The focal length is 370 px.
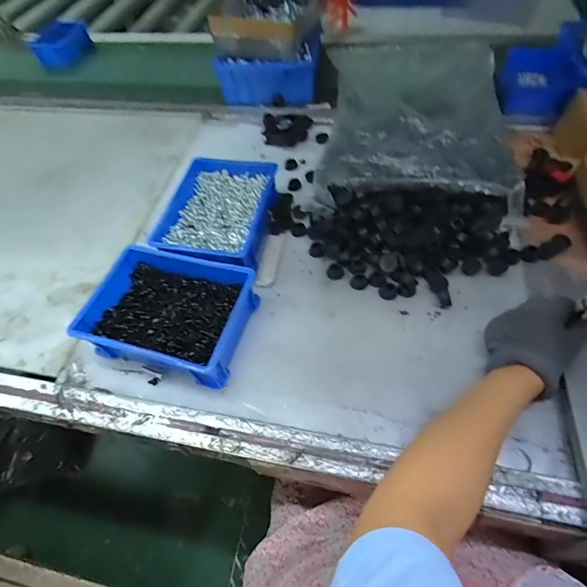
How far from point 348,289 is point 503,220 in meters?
0.244

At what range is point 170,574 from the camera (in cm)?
96.9

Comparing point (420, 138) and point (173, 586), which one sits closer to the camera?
point (420, 138)

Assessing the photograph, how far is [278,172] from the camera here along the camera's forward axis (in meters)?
0.658

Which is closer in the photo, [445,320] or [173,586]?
[445,320]

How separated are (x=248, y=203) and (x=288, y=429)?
33.9 centimetres

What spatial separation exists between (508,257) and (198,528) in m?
1.020

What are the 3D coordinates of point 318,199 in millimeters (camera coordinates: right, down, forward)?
(38, -142, 554)

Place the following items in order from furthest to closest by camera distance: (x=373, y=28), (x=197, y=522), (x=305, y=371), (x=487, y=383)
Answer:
(x=197, y=522) > (x=373, y=28) > (x=305, y=371) > (x=487, y=383)

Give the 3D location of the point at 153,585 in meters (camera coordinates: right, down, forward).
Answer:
(-0.366, 0.764, 0.961)

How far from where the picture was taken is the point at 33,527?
1.057 metres

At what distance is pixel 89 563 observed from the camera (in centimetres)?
107.3

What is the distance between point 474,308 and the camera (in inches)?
19.10

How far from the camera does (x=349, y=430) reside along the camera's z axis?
413 mm

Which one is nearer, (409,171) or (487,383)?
(487,383)

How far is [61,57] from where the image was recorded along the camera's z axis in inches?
35.56

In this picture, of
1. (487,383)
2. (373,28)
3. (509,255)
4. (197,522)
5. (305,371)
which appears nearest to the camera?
(487,383)

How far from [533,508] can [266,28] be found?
0.786m

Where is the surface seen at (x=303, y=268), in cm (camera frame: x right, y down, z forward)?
(1.5, -3.7, 54.0)

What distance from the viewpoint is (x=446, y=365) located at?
44.3 centimetres

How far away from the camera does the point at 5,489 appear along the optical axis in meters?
1.026

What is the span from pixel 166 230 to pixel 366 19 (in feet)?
2.571

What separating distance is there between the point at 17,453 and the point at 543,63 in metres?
1.525
